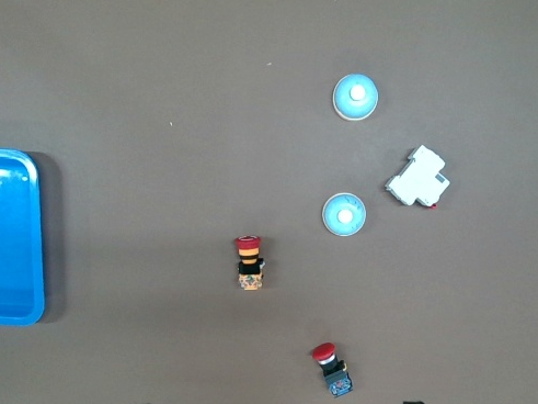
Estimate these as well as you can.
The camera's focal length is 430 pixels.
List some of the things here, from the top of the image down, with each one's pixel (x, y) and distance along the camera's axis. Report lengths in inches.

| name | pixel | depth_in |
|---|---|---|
| blue round lid | [355, 98] | 22.9 |
| white toy | [421, 180] | 23.5 |
| blue round lid | [343, 214] | 23.9 |
| toy figurine | [250, 266] | 24.7 |
| toy figurine | [336, 378] | 25.6 |

